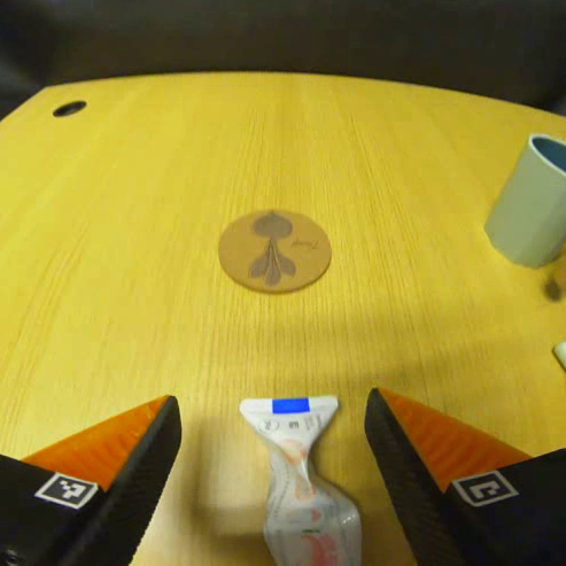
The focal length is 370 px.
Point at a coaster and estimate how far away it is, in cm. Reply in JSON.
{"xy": [271, 245], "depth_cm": 27.1}
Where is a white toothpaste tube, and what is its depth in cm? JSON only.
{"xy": [312, 520], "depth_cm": 12.4}
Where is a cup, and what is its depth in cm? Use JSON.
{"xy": [557, 185], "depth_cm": 19.4}
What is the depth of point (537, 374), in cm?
18.8
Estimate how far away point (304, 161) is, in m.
0.362
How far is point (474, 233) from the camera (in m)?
0.284
